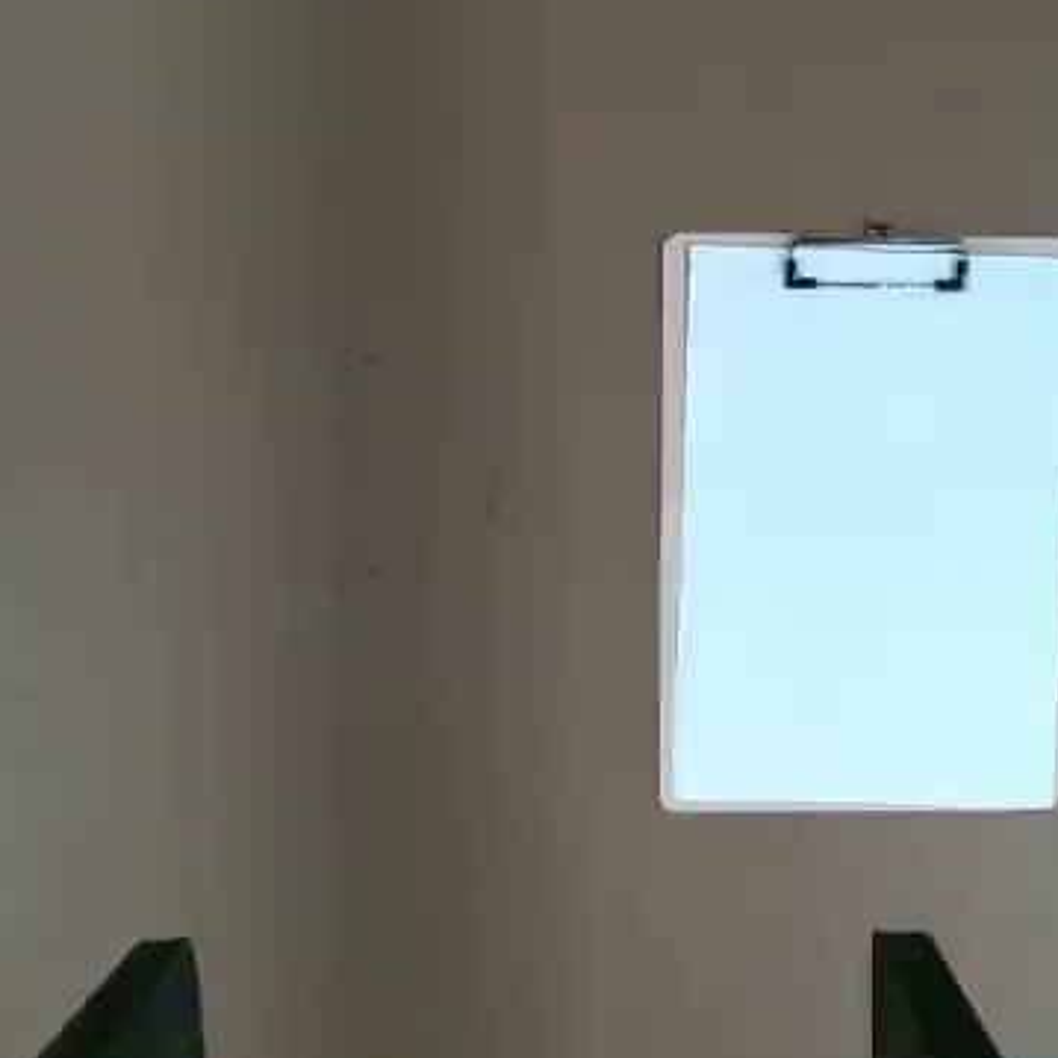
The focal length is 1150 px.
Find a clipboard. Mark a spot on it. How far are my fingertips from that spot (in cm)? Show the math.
Where the fingertips would meet: at (545, 941), depth: about 15.6 cm
Clipboard: at (876, 529), depth: about 61.1 cm
Forward = object depth - fingertip depth = 61.1 - 15.6 = 45.5 cm
Right of the fingertips: about 15.2 cm
Down from the fingertips: about -6.1 cm
Straight-line distance = sqrt(forward^2 + right^2 + down^2) = sqrt(45.5^2 + 15.2^2 + (-6.1)^2) = 48.4 cm
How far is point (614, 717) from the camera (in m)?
0.619
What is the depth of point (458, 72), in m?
0.586
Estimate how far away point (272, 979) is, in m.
0.627
